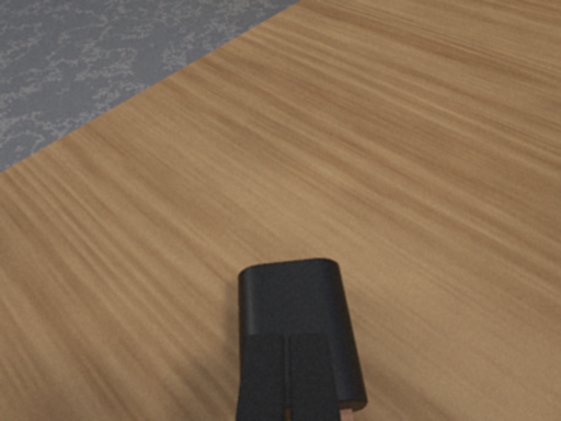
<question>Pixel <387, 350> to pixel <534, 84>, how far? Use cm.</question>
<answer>approx. 19.3 centimetres</answer>
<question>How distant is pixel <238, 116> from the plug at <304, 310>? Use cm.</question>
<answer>approx. 13.8 centimetres</answer>
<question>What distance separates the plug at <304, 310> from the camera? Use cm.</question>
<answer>approx. 12.0 centimetres</answer>
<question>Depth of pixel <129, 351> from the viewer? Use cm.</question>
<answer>approx. 13.9 centimetres</answer>
